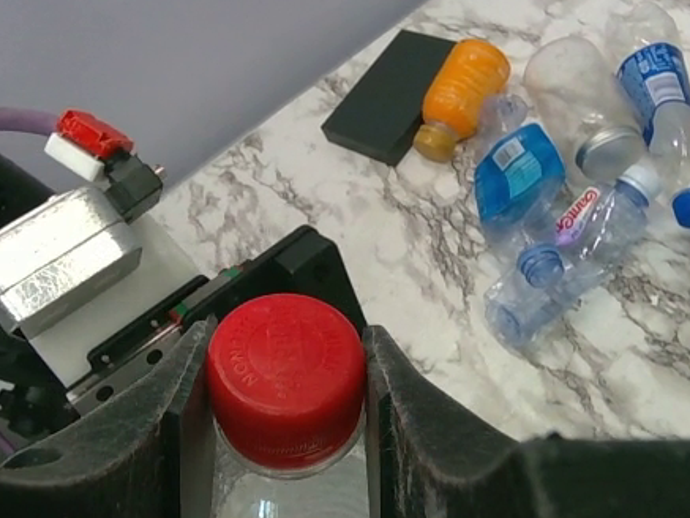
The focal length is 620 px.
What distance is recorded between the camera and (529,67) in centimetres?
57.9

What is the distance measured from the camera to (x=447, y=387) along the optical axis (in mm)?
514

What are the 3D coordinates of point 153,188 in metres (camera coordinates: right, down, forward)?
(-0.061, -0.022, 0.194)

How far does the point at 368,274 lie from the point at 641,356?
24.5 cm

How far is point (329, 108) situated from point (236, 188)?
14.7cm

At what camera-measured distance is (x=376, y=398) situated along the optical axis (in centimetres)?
11.0

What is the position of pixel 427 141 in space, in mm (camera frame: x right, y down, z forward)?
(81, -117, 619)

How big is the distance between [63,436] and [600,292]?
0.491 m

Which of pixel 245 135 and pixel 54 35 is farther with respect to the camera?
pixel 245 135

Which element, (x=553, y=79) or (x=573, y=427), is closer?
(x=573, y=427)

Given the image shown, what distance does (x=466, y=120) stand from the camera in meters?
0.606

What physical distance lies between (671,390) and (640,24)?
0.324m

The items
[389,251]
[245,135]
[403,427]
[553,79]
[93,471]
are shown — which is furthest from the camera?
[245,135]

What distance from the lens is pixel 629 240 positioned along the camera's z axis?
1.649 feet

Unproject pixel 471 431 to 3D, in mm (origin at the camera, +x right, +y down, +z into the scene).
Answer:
(17, 23, 82)

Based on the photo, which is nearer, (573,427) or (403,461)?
(403,461)

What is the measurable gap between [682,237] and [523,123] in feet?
0.551

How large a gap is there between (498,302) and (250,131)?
41.9 cm

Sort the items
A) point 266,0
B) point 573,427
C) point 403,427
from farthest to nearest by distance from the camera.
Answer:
point 266,0 > point 573,427 > point 403,427

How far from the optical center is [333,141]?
0.698 meters

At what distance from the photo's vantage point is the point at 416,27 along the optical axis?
754 millimetres

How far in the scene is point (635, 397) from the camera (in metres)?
0.460

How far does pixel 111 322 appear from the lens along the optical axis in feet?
0.690
